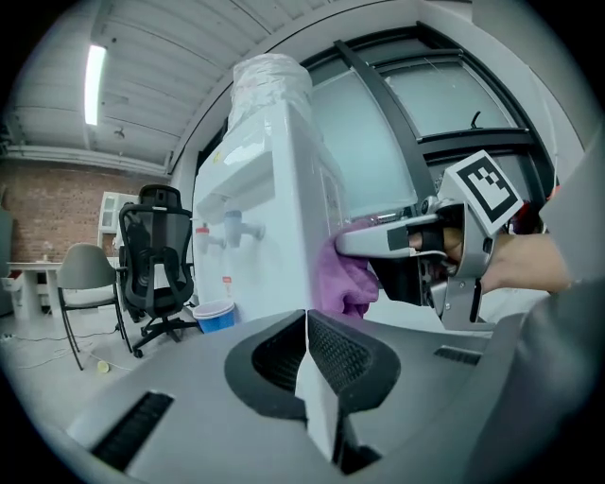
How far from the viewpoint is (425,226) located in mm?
102

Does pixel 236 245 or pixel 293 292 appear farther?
pixel 236 245

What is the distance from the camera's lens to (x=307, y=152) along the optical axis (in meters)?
0.184

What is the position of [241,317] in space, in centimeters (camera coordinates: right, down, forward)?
(-11.5, 14.1, 23.2)

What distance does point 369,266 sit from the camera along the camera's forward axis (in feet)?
0.527

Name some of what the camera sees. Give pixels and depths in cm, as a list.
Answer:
- dispenser (269,217): 20.1 cm
- cloth (349,280): 14.0 cm

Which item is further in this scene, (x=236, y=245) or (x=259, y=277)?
(x=259, y=277)

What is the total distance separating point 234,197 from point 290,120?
16.0cm

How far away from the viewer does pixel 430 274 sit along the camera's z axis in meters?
0.124

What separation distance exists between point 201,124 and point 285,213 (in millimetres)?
2644

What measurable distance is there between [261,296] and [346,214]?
0.854ft

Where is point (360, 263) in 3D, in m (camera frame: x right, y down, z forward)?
(0.062, 0.024, 0.148)

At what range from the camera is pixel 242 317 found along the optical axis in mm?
231

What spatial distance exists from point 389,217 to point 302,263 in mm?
770

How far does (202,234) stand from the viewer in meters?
0.224

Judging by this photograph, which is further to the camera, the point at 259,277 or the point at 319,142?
the point at 319,142

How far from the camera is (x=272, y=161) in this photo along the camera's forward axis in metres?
0.172

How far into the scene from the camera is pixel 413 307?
0.404 m
